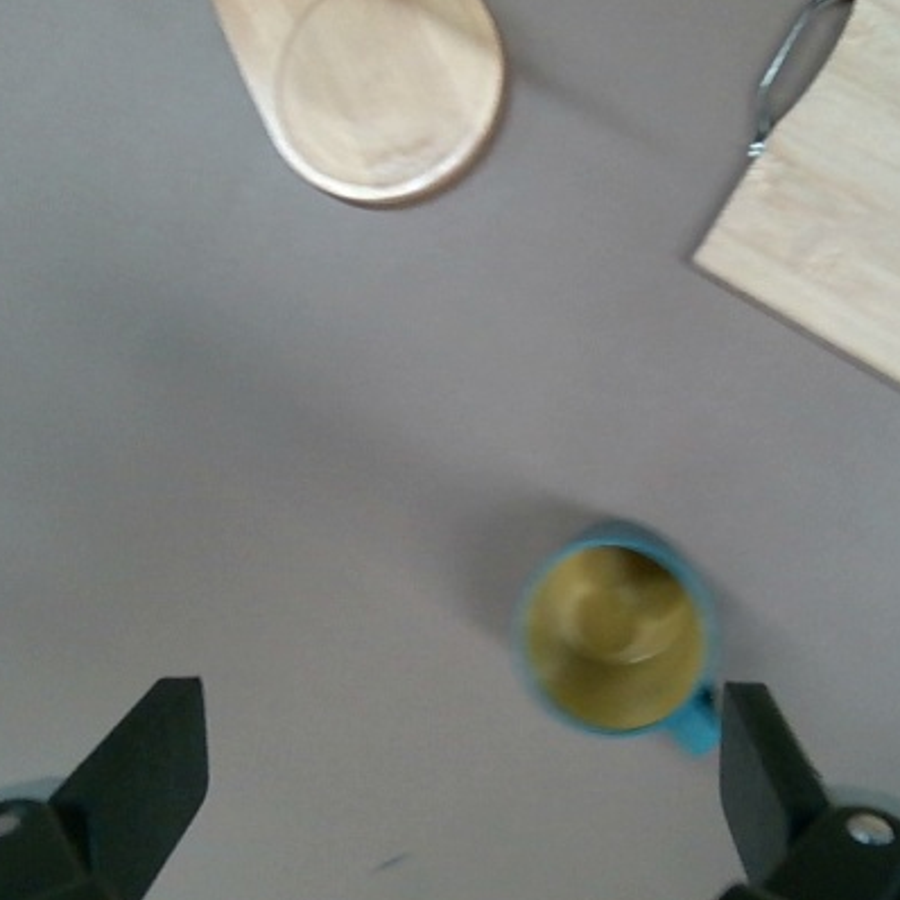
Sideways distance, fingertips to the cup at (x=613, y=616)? Close to 5.9 cm right.
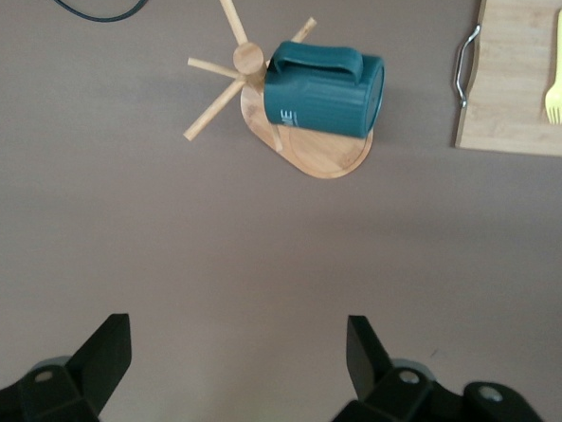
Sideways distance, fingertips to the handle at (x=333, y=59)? Close to 6.9 cm right.
